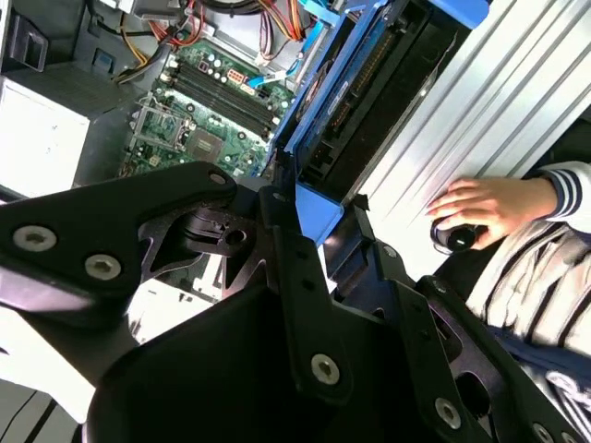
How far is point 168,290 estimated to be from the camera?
0.420 metres

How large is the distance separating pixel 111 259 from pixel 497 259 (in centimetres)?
82.3

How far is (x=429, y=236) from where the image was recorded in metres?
0.557

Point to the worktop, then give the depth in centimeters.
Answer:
[499,101], 47.6 centimeters

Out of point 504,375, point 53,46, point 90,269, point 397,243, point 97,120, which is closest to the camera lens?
point 90,269

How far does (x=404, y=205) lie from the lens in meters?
0.555

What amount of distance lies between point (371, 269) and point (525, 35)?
480 millimetres

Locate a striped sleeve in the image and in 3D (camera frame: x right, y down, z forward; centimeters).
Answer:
(563, 185), at (38.1, -4.9, 51.0)

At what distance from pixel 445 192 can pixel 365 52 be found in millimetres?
457

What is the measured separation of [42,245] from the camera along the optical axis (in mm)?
64

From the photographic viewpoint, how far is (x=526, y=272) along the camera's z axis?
72.5 cm

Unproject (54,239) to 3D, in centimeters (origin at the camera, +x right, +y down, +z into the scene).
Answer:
(-4.4, 0.4, 6.6)

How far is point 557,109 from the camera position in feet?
1.565

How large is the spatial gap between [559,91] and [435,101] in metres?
0.156

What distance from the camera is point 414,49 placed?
12.5cm

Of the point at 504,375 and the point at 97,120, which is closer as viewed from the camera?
the point at 504,375

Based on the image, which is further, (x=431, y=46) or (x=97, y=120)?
(x=97, y=120)

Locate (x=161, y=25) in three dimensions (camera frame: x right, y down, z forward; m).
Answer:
(-0.146, -0.214, 0.398)

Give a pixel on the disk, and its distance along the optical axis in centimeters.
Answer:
(388, 91), 13.1 centimeters

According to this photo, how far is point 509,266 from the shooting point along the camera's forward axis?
0.746 m
